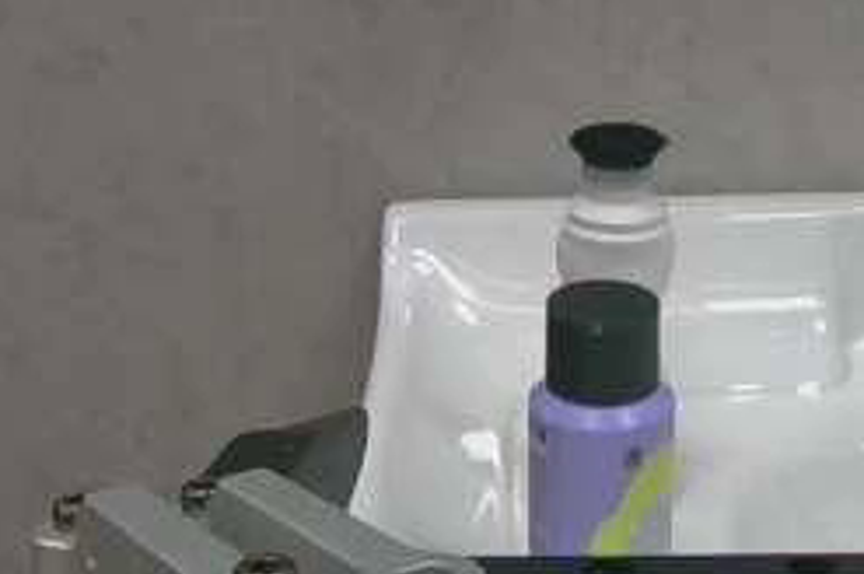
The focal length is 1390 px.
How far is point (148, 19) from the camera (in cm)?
63.9
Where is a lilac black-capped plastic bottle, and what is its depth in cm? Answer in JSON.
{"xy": [606, 467], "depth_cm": 40.4}
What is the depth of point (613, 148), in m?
0.49
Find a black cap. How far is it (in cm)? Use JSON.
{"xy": [596, 320], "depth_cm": 40.6}
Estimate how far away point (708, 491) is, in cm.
56.8
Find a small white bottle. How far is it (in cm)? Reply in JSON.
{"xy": [613, 239], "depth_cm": 49.4}
